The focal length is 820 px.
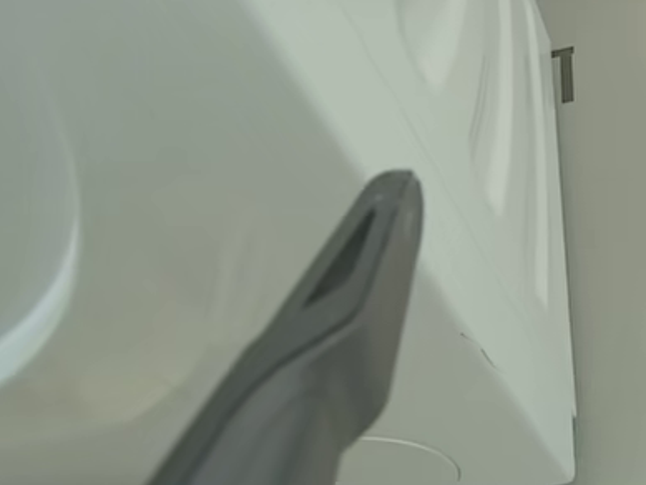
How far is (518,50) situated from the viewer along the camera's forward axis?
0.546 m

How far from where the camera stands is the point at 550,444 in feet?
1.388

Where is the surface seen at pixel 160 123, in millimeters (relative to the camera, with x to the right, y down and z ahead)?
(-49, -37, 267)

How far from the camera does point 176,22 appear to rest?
236 mm

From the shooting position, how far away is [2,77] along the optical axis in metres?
0.280

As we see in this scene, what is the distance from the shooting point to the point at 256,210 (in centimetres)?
29.4

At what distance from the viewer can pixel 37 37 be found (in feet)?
0.809

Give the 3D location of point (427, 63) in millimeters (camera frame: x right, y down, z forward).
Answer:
(43, -78, 355)

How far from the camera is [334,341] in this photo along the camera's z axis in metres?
0.090

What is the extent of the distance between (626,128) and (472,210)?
31.8 cm

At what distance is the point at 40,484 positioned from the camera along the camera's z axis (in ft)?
1.562

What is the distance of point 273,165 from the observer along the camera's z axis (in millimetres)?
276

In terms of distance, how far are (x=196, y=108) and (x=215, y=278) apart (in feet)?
0.275

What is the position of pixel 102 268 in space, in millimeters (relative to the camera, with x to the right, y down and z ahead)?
(-77, 7, 328)
